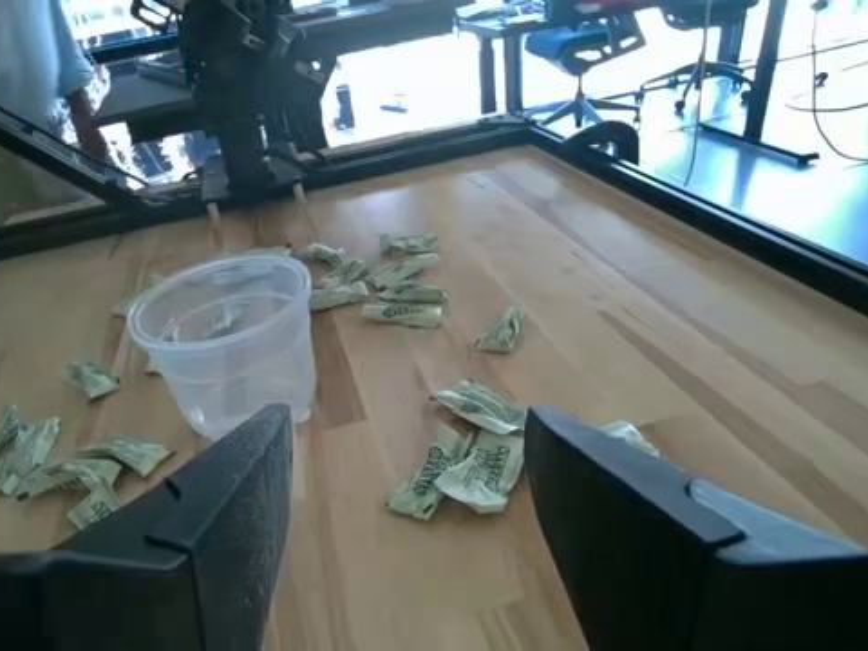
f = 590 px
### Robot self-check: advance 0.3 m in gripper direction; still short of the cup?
no

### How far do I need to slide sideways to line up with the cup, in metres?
left 0.079

